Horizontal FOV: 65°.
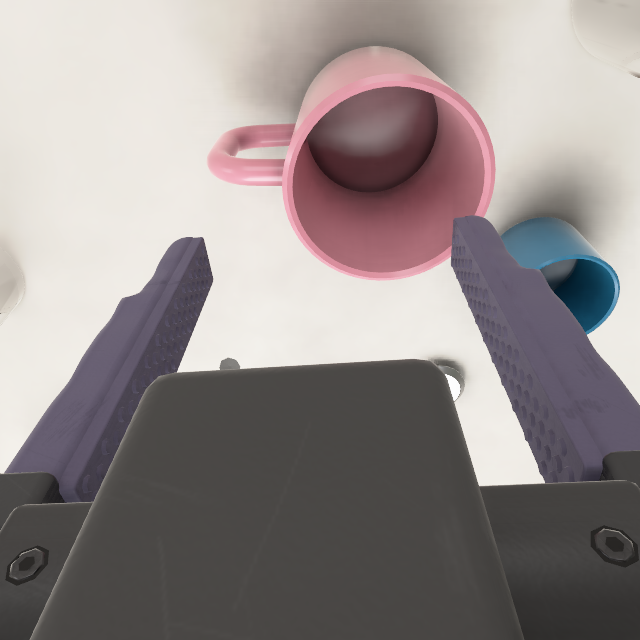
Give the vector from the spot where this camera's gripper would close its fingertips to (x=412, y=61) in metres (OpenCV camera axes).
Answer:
(0.036, -0.086, 0.045)

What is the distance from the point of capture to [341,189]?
0.922 ft

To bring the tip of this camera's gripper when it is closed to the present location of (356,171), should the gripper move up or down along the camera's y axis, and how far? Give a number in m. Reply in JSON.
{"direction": "up", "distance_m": 0.060}

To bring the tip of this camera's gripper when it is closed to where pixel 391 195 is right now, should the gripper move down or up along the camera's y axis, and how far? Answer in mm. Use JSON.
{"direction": "up", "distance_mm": 46}

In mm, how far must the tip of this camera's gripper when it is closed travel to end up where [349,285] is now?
164

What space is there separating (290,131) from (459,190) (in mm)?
90

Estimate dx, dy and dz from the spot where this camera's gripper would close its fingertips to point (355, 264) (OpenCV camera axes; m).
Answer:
(0.013, -0.001, 0.051)

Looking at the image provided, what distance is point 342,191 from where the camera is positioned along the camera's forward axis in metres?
0.279

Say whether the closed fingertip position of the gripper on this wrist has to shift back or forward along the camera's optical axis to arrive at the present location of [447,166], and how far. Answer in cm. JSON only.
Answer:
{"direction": "forward", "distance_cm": 7.5}

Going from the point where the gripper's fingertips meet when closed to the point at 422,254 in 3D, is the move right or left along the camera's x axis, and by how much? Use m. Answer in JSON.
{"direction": "right", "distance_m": 0.042}

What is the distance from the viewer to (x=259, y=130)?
246mm

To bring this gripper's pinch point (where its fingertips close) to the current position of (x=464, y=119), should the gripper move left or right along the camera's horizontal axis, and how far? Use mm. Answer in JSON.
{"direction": "right", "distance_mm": 51}

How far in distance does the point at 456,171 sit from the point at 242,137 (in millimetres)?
103

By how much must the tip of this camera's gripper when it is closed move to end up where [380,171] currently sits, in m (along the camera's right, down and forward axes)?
(0.031, -0.060, 0.113)

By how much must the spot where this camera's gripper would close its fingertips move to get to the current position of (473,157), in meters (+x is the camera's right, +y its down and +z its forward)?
(0.059, -0.043, 0.036)

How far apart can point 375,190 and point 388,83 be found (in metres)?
0.115

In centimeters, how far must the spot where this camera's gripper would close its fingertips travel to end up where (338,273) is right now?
15.8

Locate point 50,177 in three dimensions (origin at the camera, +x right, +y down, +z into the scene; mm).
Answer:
(-157, -83, 291)

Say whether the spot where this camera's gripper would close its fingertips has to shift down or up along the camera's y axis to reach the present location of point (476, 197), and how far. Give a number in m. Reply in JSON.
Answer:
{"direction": "up", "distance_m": 0.026}

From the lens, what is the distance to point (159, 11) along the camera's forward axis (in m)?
0.242
